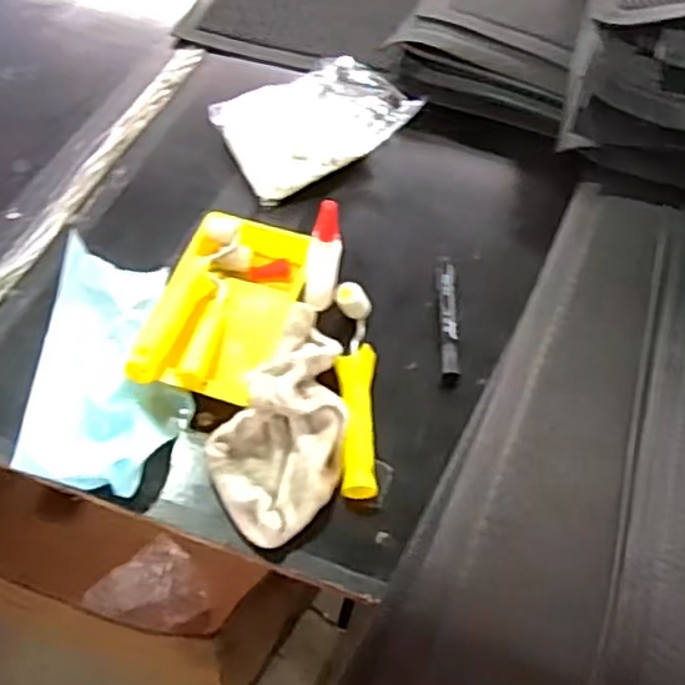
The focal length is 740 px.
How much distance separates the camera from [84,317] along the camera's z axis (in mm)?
691

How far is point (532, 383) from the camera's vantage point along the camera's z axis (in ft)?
2.238

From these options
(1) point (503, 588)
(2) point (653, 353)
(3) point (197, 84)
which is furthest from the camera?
(3) point (197, 84)

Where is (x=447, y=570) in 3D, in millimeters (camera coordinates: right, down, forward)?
(77, 167, 568)

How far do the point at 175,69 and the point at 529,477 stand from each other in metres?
0.658

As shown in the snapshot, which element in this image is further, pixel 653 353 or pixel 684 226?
pixel 684 226

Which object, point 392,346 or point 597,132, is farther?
point 597,132

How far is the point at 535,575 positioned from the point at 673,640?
0.098 m

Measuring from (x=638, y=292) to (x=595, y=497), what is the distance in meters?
0.239

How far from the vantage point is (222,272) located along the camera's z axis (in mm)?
721

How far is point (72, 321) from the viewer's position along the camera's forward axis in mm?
688

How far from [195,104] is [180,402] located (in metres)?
0.403

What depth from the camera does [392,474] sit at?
641mm

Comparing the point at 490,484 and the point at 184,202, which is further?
the point at 184,202

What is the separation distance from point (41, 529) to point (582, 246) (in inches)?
47.13

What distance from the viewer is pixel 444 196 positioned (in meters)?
0.876

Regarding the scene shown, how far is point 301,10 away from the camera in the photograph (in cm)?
103.1

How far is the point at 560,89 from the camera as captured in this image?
896mm

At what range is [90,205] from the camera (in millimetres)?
782

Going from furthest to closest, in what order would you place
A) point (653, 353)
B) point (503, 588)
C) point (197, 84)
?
1. point (197, 84)
2. point (653, 353)
3. point (503, 588)

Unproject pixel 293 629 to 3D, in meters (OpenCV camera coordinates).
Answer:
(-0.088, 0.511, 1.389)

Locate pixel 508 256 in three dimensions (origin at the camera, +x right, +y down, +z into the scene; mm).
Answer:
(179, -94, 801)

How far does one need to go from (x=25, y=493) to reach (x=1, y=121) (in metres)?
0.900
